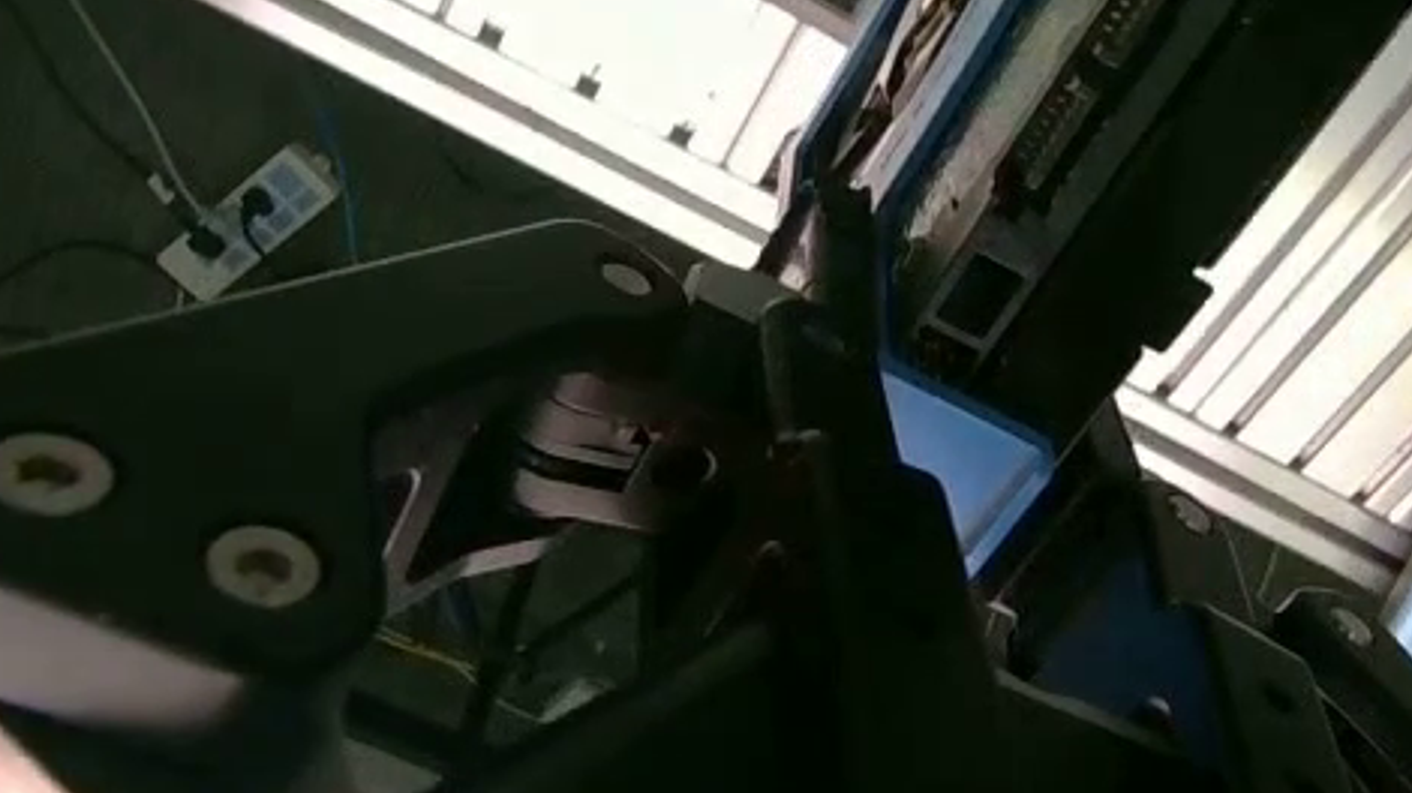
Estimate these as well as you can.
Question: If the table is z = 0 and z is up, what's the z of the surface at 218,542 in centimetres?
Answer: 40.2cm

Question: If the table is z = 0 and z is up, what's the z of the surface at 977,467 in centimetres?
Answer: 35.6cm

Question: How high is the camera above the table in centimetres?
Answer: 45.5cm

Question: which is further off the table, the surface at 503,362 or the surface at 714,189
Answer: the surface at 503,362

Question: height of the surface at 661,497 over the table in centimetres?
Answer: 36.6cm

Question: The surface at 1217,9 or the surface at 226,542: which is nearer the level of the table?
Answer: the surface at 1217,9

